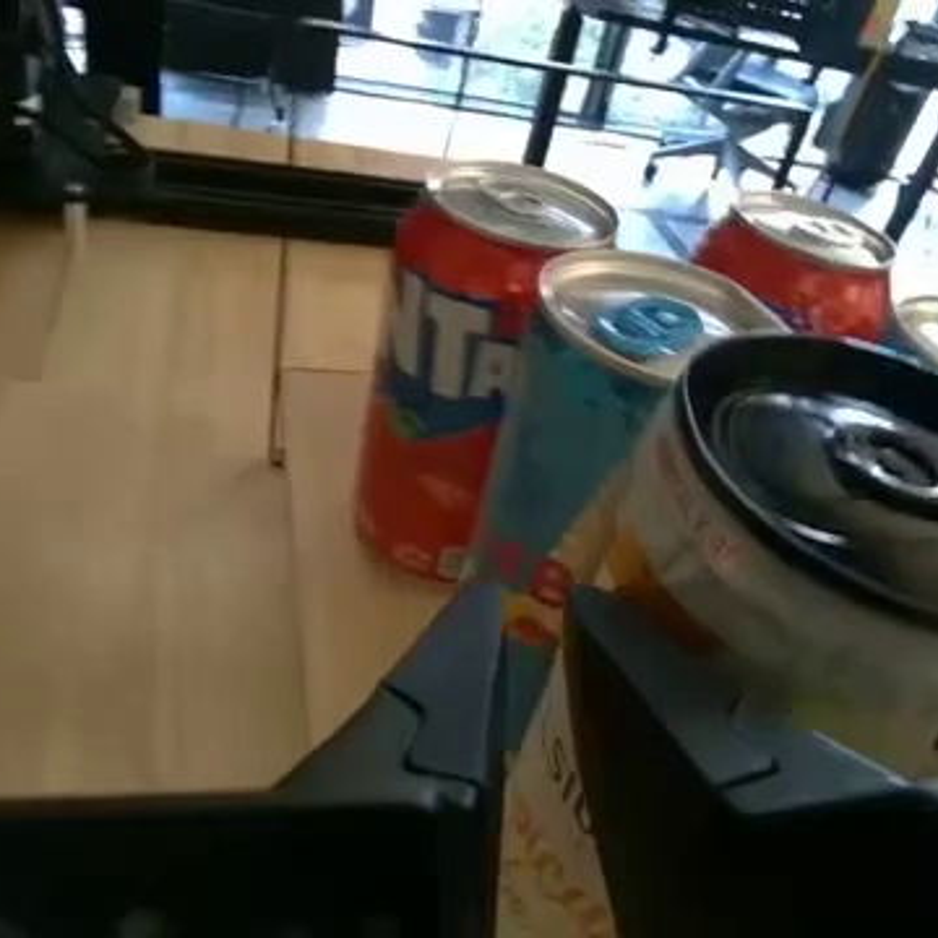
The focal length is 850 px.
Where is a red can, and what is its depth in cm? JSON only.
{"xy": [501, 212], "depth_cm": 22.1}
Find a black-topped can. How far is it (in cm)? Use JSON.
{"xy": [871, 545], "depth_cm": 9.1}
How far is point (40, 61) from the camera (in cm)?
47.9
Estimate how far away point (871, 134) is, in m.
3.299
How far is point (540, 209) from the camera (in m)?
0.228
